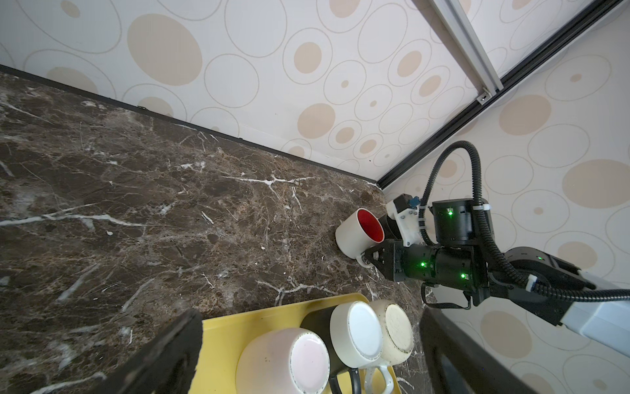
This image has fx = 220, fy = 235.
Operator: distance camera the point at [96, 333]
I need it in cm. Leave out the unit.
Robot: 22.4
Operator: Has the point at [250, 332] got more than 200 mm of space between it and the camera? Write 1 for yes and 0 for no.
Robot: 1
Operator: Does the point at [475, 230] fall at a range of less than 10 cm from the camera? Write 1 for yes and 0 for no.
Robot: 0
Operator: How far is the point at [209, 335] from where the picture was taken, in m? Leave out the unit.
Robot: 0.275
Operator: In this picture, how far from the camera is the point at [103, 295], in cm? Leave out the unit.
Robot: 24.1
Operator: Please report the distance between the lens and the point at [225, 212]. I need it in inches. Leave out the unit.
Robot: 15.2
